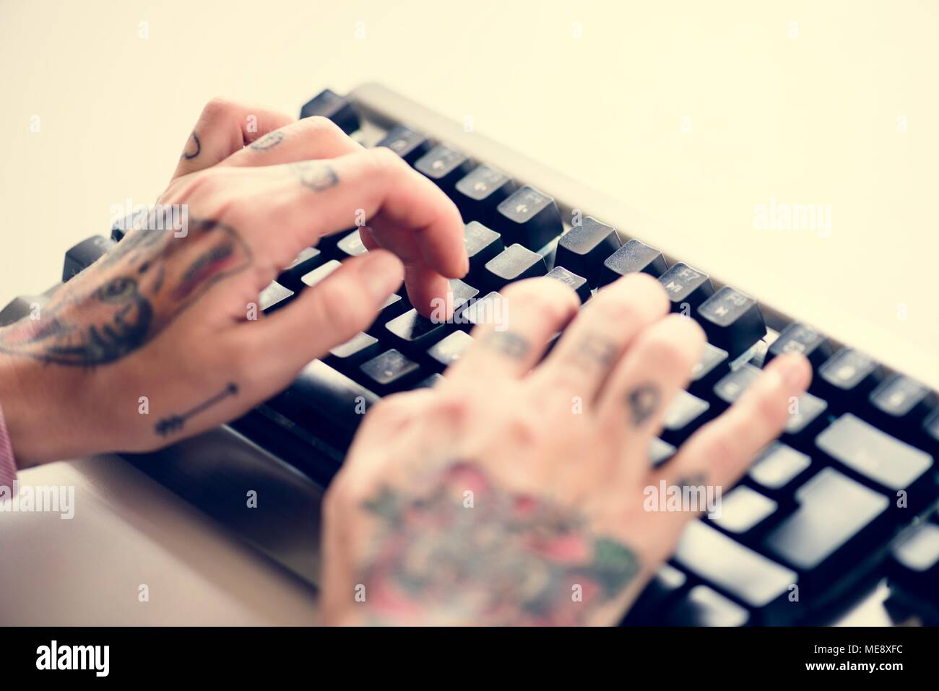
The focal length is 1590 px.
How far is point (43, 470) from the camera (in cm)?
46.7
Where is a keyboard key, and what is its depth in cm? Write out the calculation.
Location: (828, 530)
Edges: (794, 568), (867, 487)
Size in pixels = √((867 - 794)² + (568 - 487)²) = 109 px
True size ≈ 2.8 cm
Distance = focal length · true size / size in pixels = 1590 · 2.8 / 109 = 40.8 cm
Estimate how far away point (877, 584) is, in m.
0.411
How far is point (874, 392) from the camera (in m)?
0.434
